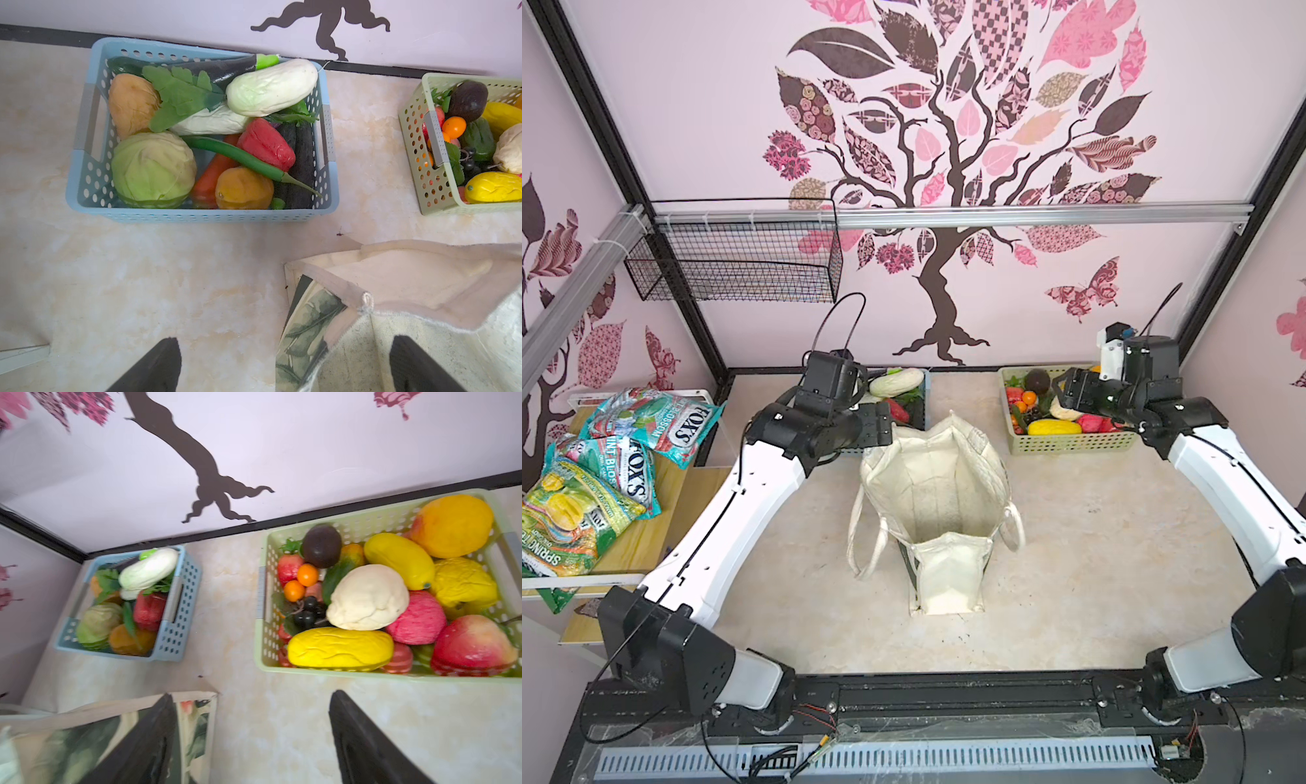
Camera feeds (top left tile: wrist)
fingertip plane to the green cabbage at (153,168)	7.9 inches.
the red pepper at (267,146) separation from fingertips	10.1 inches.
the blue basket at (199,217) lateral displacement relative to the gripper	3.8 inches to the left.
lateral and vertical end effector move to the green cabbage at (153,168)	5.4 inches to the left, 0.2 inches up.
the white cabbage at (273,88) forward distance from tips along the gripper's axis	10.7 inches.
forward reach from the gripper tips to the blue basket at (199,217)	8.0 inches.
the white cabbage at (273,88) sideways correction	0.4 inches to the left.
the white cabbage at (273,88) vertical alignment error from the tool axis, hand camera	3.0 inches up.
